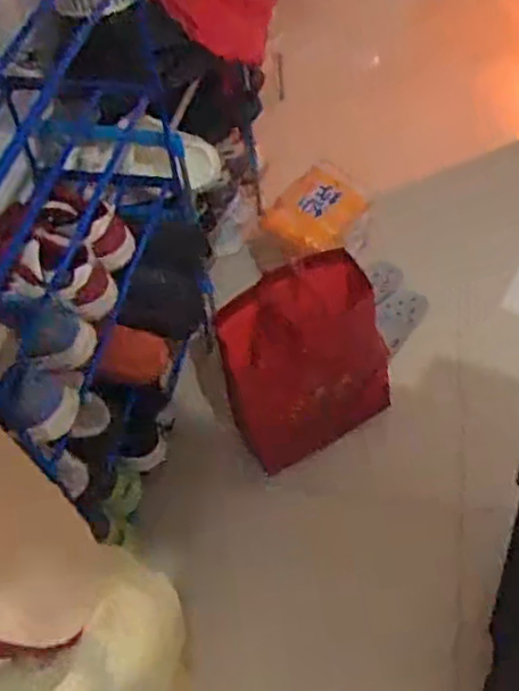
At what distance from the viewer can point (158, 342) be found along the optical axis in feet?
4.068

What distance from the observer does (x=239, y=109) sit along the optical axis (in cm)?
159.7

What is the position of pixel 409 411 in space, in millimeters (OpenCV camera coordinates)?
(332, 147, 1608)

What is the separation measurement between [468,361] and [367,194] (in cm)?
44.8

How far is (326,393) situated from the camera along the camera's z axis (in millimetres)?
1446

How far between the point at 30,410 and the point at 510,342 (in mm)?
1149

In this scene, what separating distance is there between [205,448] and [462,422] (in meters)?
0.590

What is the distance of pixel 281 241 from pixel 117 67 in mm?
487

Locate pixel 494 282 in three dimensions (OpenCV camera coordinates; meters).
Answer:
(0.552, -0.148, 1.699)

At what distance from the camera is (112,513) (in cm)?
125.6

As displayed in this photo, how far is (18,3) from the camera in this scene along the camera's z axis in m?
1.064

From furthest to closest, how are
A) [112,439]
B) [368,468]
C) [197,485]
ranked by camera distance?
[368,468] > [197,485] > [112,439]

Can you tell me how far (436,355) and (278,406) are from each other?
18.28 inches

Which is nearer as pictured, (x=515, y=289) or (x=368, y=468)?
(x=368, y=468)

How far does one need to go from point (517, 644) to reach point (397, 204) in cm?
99.3

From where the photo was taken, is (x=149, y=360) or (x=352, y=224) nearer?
(x=149, y=360)

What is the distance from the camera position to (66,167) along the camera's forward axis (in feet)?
4.281

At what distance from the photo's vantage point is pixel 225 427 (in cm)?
137.7

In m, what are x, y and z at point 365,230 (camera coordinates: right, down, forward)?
(0.243, -0.261, 1.664)

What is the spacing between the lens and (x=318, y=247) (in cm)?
163.8

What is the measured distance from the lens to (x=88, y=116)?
133.5 cm

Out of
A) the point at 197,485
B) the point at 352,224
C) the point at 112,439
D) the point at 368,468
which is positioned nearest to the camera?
the point at 112,439

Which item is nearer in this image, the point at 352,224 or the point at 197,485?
the point at 197,485
